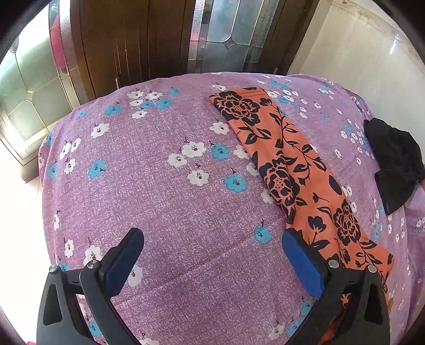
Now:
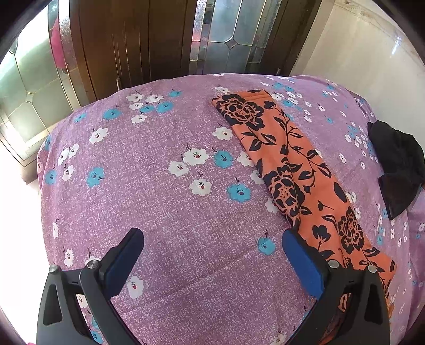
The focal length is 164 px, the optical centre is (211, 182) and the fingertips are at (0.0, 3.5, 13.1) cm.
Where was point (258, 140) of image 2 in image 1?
[254, 134]
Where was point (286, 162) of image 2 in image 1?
[281, 155]
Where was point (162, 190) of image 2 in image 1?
[162, 180]
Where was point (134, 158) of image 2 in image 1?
[134, 151]
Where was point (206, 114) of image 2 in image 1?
[204, 110]
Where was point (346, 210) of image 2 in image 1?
[341, 203]
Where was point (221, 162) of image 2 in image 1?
[218, 154]
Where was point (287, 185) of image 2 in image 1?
[282, 176]
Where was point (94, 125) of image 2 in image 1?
[96, 121]
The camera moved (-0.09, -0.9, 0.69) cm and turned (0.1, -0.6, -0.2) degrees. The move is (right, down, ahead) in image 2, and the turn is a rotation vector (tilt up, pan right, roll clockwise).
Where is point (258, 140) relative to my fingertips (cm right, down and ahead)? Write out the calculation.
In image 1: (254, 134)
Lens distortion: small
Without the rotation = (254, 134) rotated by (-0.1, 0.6, 0.2) degrees = (256, 134)
Parallax in y = 134 − 140 = -6 px, too small to triangulate
Depth ≈ 19.1 cm
Right of the camera ≈ 5.8 cm
Down from the camera ≈ -5.3 cm
From the fingertips = (right, down, depth) − fingertips = (5.8, -5.3, 19.1) − (0.0, 3.5, 13.1) = (5.8, -8.8, 6.0) cm
Between the fingers? no
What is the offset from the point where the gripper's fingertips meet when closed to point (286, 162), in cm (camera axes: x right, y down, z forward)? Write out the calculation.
In image 1: (281, 155)
Lens distortion: small
Without the rotation = (281, 155) rotated by (-0.1, 0.6, 0.2) degrees = (283, 155)
Parallax in y = 155 − 162 = -7 px, too small to triangulate
Depth ≈ 18.0 cm
Right of the camera ≈ 8.9 cm
Down from the camera ≈ -2.5 cm
From the fingertips = (right, down, depth) − fingertips = (8.9, -2.5, 18.0) − (0.0, 3.5, 13.1) = (8.9, -6.0, 4.9) cm
Between the fingers? no
